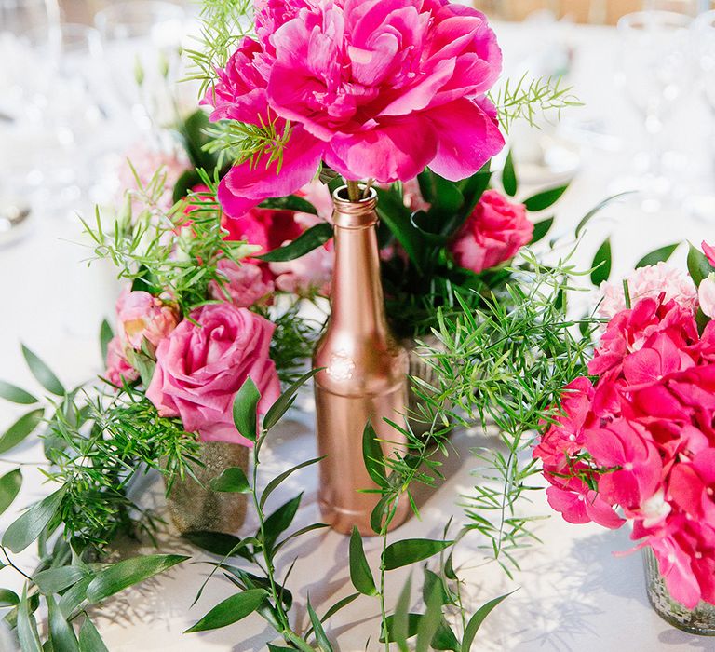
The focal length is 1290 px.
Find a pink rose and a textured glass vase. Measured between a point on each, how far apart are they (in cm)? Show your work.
Pink rose: pixel (213, 369), depth ≈ 77.7 cm
Textured glass vase: pixel (207, 500), depth ≈ 82.9 cm
Difference across the image ≈ 8.7 cm
Depth difference = 82.9 - 77.7 = 5.2 cm
Distance = √(difference across the image² + depth difference²) = √(8.7² + 5.2²) = 10.1 cm
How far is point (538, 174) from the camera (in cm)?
122.2
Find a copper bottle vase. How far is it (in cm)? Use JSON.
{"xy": [355, 373], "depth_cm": 78.7}
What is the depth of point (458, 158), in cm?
71.3
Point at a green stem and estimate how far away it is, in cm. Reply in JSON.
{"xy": [265, 551], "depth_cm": 75.7}
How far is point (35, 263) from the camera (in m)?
1.18
